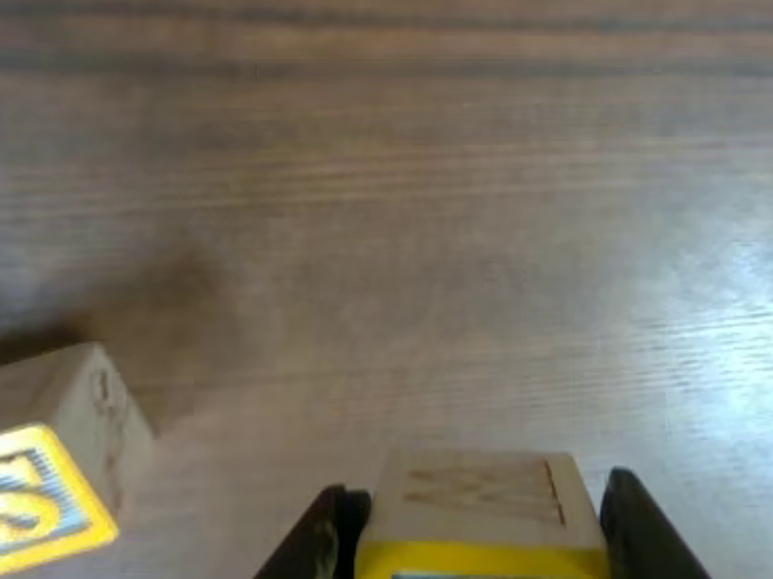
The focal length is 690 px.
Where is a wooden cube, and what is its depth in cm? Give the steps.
Location: (485, 552)
Edges: (357, 554), (605, 554)
Size in pixels = 605 − 357 = 248 px
Real size ≈ 2.8 cm
Depth = focal length × real size ÷ size in pixels = 690 × 2.8 ÷ 248 = 7.8 cm
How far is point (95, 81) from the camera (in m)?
0.128
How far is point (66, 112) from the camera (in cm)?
13.0
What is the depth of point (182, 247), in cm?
14.5
